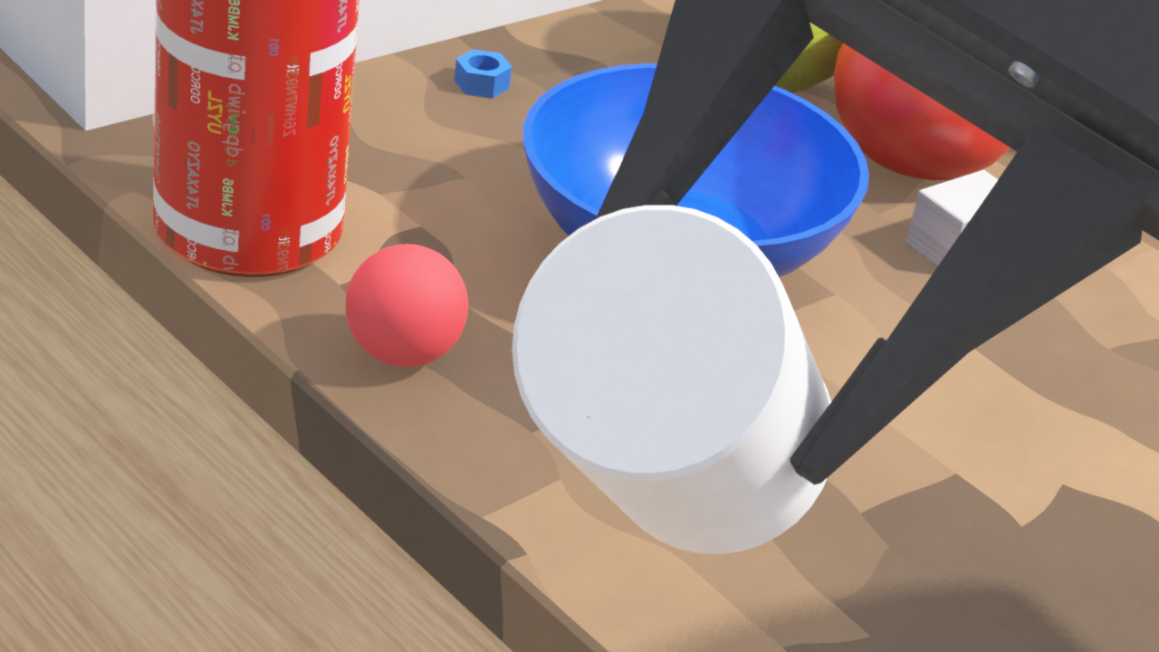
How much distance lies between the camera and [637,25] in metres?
0.952

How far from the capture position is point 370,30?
0.893 metres

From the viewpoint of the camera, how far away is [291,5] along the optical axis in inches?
27.78

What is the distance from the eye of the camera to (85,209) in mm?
804

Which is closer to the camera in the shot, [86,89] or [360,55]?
[86,89]

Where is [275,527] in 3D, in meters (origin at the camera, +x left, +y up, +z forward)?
(0.246, -0.163, 1.817)

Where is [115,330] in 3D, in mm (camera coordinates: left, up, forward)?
(415, -4, 2007)

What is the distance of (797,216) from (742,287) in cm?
49.3

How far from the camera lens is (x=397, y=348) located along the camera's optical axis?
715mm

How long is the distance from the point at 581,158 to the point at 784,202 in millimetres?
76

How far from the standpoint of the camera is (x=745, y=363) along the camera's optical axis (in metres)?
0.326

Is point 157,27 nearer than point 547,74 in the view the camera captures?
Yes

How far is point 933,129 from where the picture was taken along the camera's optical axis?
2.735 feet

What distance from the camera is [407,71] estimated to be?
2.941ft

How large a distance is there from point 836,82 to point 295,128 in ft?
0.761

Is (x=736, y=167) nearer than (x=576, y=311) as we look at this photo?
No

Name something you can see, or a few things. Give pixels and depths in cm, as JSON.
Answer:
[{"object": "cylinder", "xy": [673, 376], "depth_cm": 32.7}]

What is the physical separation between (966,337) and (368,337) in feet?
1.261
